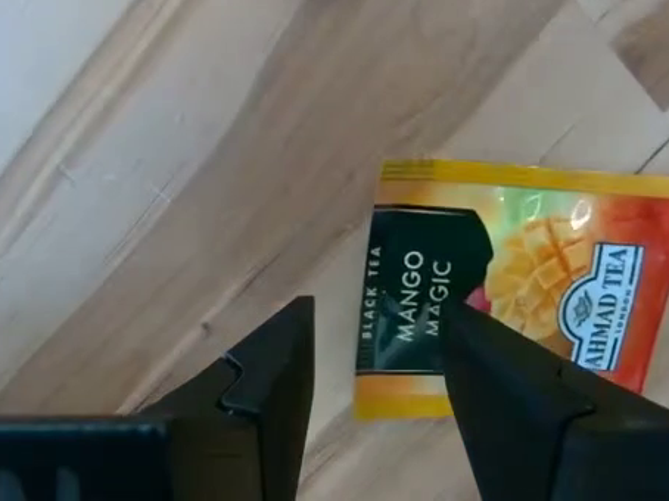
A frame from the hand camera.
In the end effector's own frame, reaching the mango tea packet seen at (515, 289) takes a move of 3.1 cm right, 0.6 cm up and 0.6 cm forward.
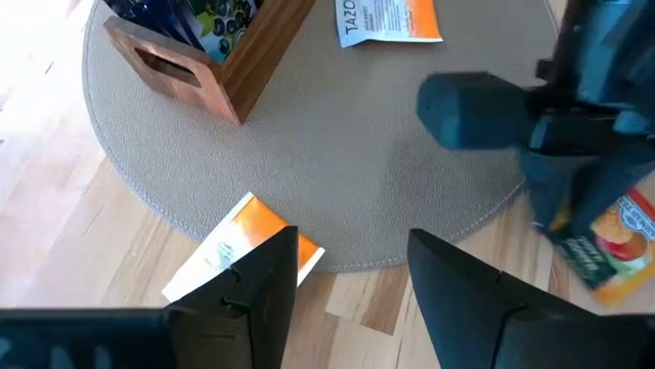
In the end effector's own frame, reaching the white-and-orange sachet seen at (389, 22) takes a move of 3.7 cm right, 9.0 cm up and 19.7 cm forward.
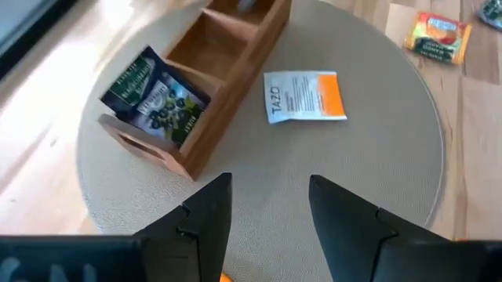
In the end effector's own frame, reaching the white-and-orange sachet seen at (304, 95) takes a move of 4.5 cm right, 1.0 cm up and 17.7 cm forward.
